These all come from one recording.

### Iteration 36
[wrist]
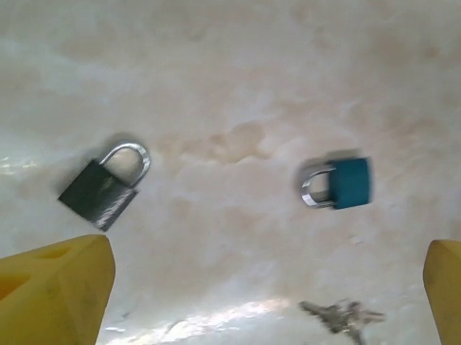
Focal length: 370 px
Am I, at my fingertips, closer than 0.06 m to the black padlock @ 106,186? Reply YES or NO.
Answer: NO
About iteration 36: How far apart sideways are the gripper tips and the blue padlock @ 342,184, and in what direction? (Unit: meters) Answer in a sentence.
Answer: That's 0.05 m to the right.

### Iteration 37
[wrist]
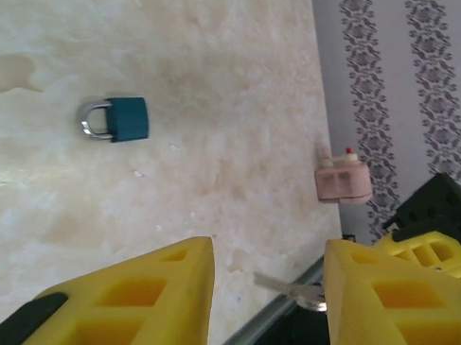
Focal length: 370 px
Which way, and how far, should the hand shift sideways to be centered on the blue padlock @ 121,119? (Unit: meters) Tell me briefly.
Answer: For the blue padlock @ 121,119: 0.12 m to the left.

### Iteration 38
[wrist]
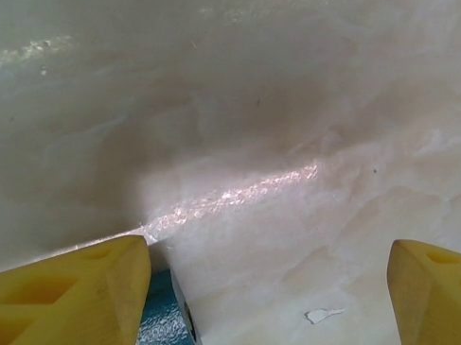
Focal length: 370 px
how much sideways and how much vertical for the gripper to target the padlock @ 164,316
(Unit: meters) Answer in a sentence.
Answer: Go 0.03 m to the left and 0.02 m down.

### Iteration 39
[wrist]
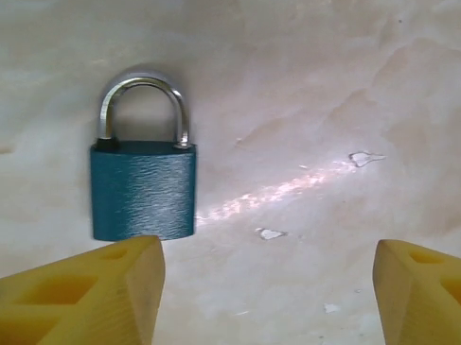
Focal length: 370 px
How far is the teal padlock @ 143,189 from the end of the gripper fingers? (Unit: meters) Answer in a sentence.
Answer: Distance is 0.06 m.

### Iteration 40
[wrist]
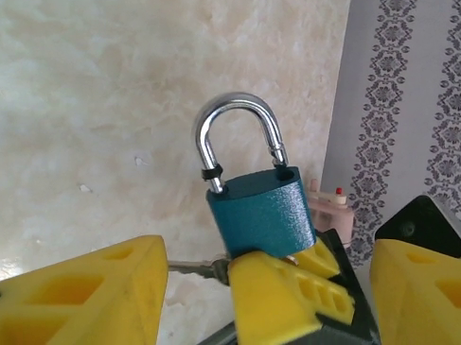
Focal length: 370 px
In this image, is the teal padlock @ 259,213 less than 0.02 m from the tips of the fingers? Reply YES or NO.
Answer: NO

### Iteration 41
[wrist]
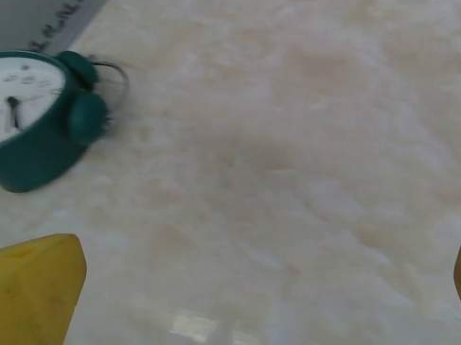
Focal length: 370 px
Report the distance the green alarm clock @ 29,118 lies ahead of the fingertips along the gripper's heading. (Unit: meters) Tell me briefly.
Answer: 0.14 m ahead.
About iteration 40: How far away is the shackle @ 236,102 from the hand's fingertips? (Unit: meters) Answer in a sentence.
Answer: The shackle @ 236,102 is 0.07 m away.
